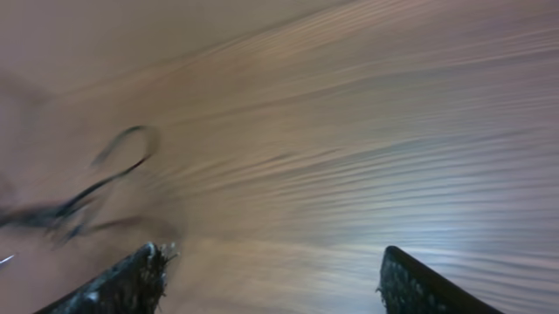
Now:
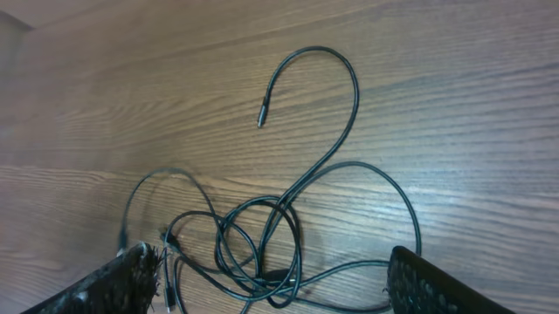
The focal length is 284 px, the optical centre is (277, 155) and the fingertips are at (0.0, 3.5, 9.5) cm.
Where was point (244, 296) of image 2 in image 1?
out of view
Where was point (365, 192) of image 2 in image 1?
[365, 254]
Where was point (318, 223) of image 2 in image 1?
[319, 286]
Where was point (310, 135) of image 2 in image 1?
[306, 198]
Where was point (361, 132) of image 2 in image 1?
[356, 194]
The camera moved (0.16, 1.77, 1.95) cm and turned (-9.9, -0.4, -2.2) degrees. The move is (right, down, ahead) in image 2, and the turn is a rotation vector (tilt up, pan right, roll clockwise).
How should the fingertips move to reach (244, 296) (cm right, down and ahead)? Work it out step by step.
Same point in image 1: out of view, so can't triangulate
Depth ≈ 31.5 cm
Right of the camera ≈ -3.6 cm
Down from the camera ≈ 15.8 cm
Offset = (right, down, depth) − fingertips = (-3.6, 15.8, 31.5) − (0.0, 3.5, 9.5) = (-3.6, 12.3, 22.0) cm
Between the fingers? no
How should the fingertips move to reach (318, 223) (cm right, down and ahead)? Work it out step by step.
Same point in image 1: (319, 286)
Lens distortion: small
With the camera's turn undone = (319, 286) rotated by (9.9, 0.4, 2.2) degrees = (315, 232)
Shift in y = 232 − 223 = 9 px, too small to triangulate
Depth ≈ 31.1 cm
Right of the camera = (x − centre x) × depth / focal length = (318 − 277) × 31.1 / 284 = 4.5 cm
Down from the camera = (y − centre y) × depth / focal length = (223 − 155) × 31.1 / 284 = 7.4 cm
Offset = (right, down, depth) − fingertips = (4.5, 7.4, 31.1) − (0.0, 3.5, 9.5) = (4.5, 3.9, 21.6) cm
Between the fingers? no
